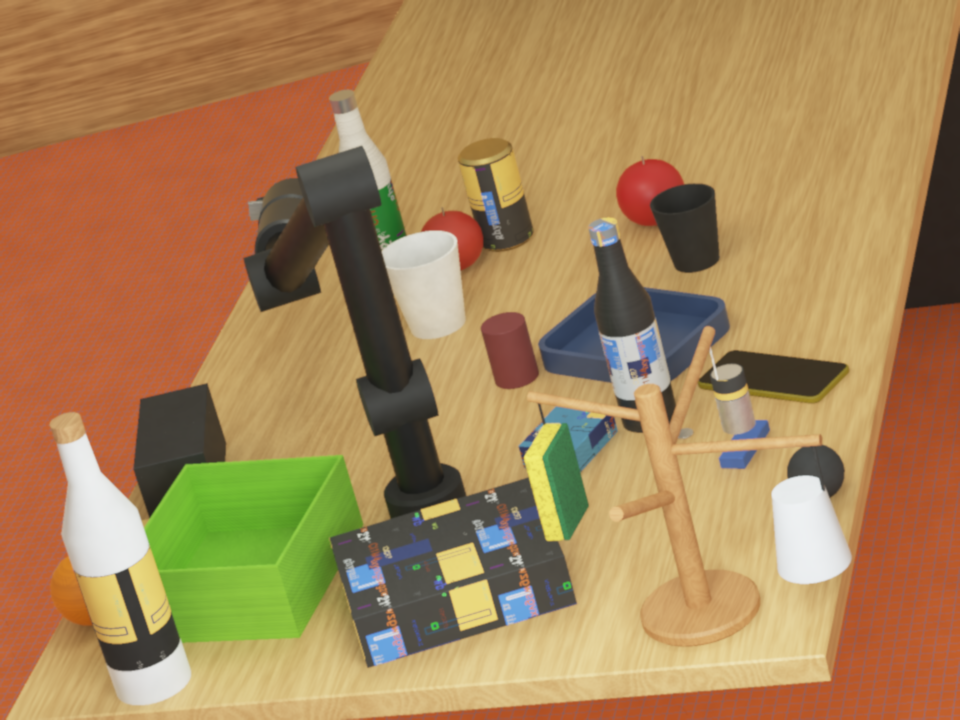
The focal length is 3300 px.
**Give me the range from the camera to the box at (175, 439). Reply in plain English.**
Around 11.5ft.

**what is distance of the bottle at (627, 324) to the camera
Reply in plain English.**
Close to 11.1ft.

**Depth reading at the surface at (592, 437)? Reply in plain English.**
Around 11.2ft.

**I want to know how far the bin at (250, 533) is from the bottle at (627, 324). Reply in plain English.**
roughly 1.5ft

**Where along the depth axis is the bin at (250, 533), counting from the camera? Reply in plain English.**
The depth is 11.3ft.

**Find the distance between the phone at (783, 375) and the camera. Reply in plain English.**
11.4ft, roughly.

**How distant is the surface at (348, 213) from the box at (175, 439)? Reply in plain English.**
Best guess: 1.4ft.

